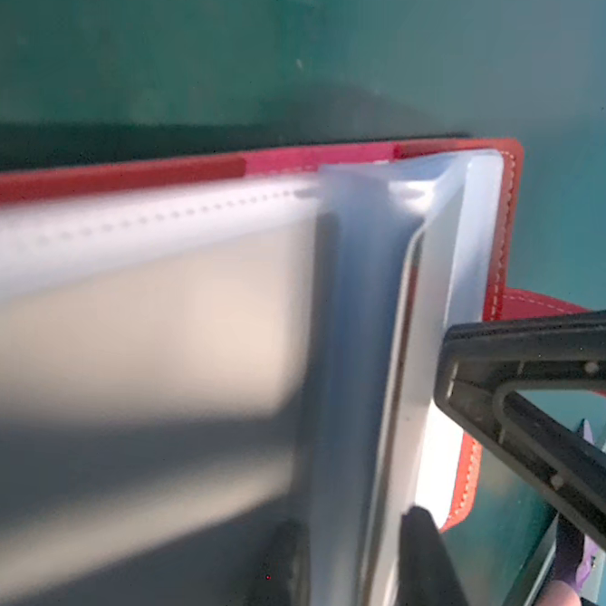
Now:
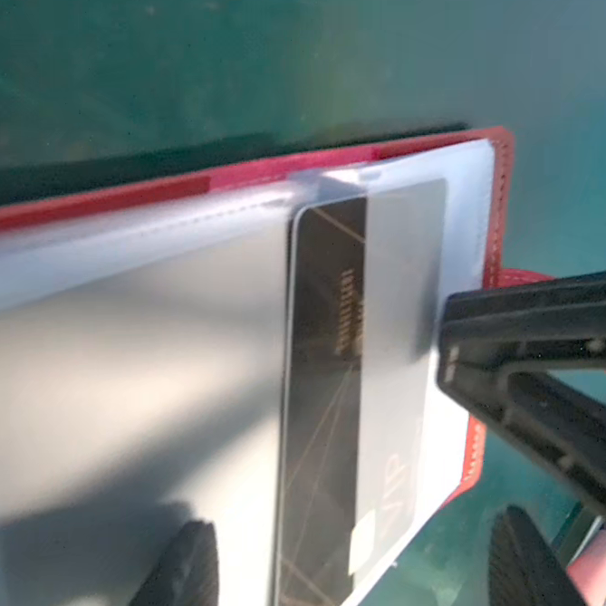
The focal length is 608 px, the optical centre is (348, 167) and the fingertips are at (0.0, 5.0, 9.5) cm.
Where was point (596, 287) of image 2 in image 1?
[593, 316]
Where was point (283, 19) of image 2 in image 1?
[266, 12]
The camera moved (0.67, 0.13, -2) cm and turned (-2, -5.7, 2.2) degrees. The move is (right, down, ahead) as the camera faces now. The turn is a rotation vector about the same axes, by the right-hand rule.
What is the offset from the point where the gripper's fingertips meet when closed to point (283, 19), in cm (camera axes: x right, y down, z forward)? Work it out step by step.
Same point in image 1: (266, 12)
Lens distortion: small
With the camera's turn undone = (266, 12) rotated by (2, 5.7, -2.2) degrees = (320, -7)
Parallax in x = 320 − 283 = 37 px
Pixels from centre = 320 − 348 = -28 px
Depth = (focal length × move right − pixels from centre × move ahead) / parallax = (608 × 0.67 − (-28) × (-2)) / 37 = (407.36 − 56) / 37 = 351.36 / 37 = 9.5 cm
Right of the camera = (x − centre x) × depth / focal length = (283 − 348) × 9.5 / 608 = -1.0 cm
Down from the camera = (y − centre y) × depth / focal length = (19 − 167) × 9.5 / 608 = -2.3 cm
Offset = (right, down, depth) − fingertips = (-1.0, -2.3, 9.5) − (0.0, 5.0, 9.5) = (-1.0, -7.3, 0.0) cm
Is that point where the fingertips would close? no
